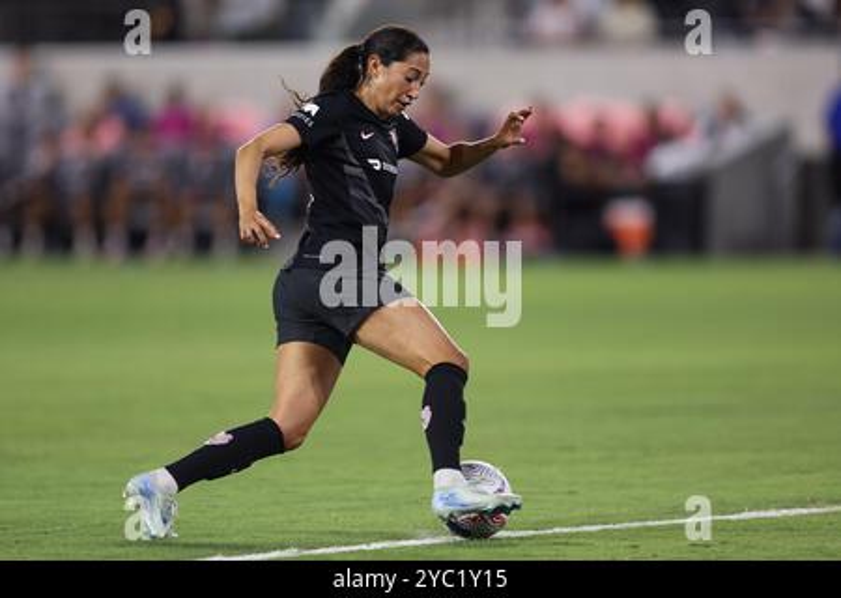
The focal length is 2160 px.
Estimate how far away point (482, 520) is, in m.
9.344
